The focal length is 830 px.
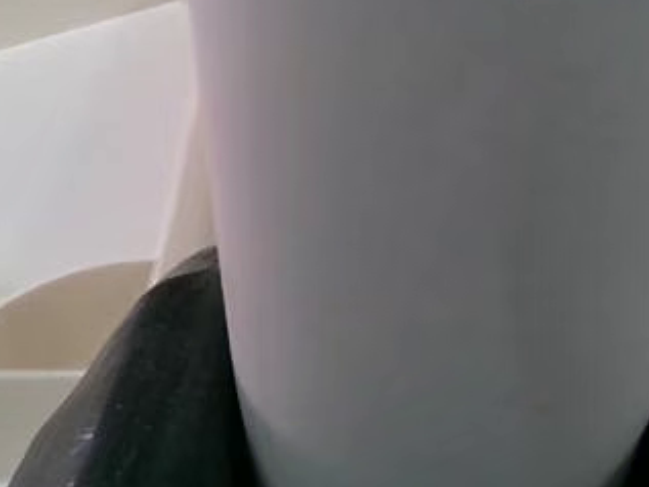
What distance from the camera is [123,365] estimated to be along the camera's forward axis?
0.216 feet

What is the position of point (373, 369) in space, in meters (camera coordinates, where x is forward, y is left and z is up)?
(0.055, -0.003, -0.008)

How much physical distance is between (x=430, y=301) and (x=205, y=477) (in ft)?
0.073

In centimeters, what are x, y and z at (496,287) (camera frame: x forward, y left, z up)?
(5.2, -1.1, -0.3)

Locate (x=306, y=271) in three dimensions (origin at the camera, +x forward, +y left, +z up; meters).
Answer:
(0.054, 0.001, -0.002)

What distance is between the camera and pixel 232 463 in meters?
0.065

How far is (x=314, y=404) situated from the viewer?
0.192ft

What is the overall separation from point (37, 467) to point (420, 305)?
0.031 meters

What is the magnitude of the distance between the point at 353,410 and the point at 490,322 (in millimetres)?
12

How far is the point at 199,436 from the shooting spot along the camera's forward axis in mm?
62

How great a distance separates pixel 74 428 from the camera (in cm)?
6.2

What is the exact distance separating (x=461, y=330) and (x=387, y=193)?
0.010 metres

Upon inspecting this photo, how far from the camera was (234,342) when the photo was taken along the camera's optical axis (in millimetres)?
63

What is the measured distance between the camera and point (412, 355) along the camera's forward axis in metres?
0.054

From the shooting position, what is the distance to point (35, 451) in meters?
0.064

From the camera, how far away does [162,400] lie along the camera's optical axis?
6.2 cm
